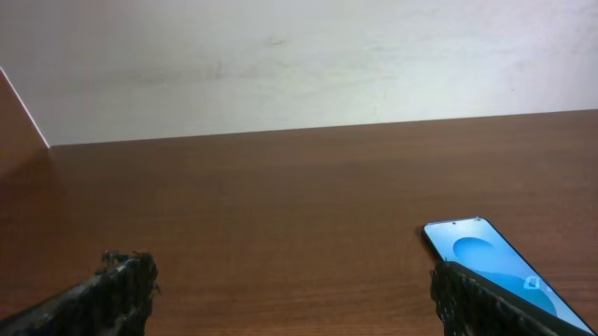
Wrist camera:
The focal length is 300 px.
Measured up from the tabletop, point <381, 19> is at 19.3 cm.
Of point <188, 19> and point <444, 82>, point <188, 19> is higher.
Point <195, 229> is 0.0 cm above the tabletop.
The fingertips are 17.2 cm off the tabletop.
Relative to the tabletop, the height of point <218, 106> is 6.1 cm.
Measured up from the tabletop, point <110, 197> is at 0.0 cm.
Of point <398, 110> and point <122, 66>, point <122, 66> is higher.
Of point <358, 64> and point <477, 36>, point <358, 64> is lower.
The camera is 24.9 cm above the tabletop.
